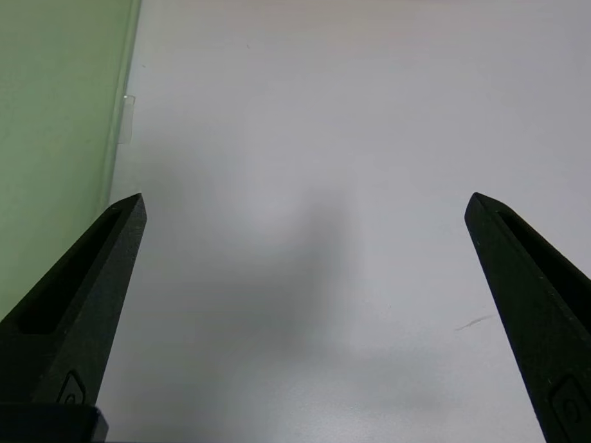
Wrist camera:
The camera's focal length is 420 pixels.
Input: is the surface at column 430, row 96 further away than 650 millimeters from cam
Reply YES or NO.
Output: NO
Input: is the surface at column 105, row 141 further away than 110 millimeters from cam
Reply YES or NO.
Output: YES
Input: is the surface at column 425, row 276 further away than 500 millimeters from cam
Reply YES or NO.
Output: NO
